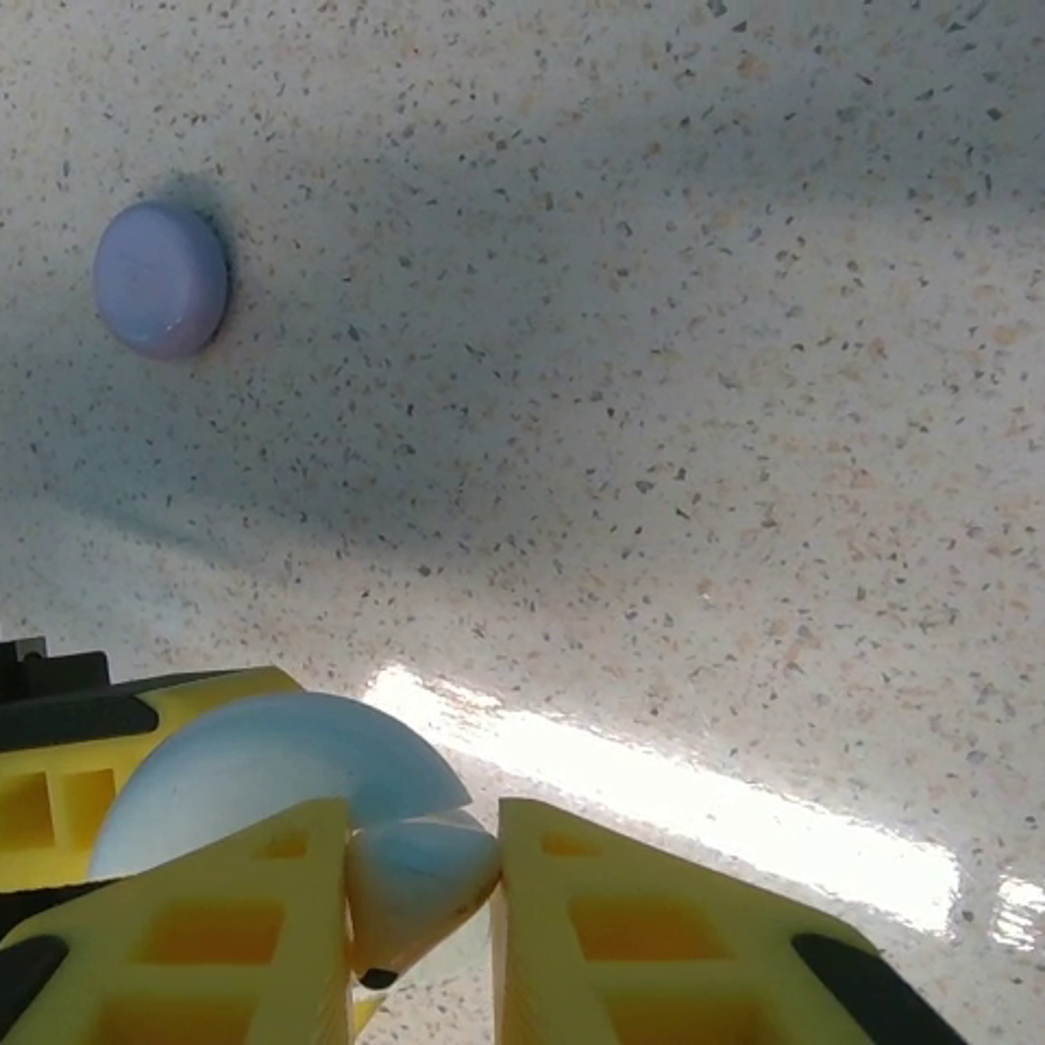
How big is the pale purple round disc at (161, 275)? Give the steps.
Real size ≈ 4.7 cm
Endpoints: (161, 203), (161, 358)
Size in the image = 358 - 203 = 155 px
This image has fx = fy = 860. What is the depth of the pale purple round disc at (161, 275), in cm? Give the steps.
Depth = focal length * real size / size in the image = 860 * 4.7 / 155 = 26.1 cm
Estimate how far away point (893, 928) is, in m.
0.209
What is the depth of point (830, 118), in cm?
18.9
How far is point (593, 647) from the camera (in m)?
0.236
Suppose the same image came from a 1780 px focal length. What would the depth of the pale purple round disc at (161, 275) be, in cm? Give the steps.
Depth = focal length * real size / size in the image = 1780 * 4.7 / 155 = 54.0 cm
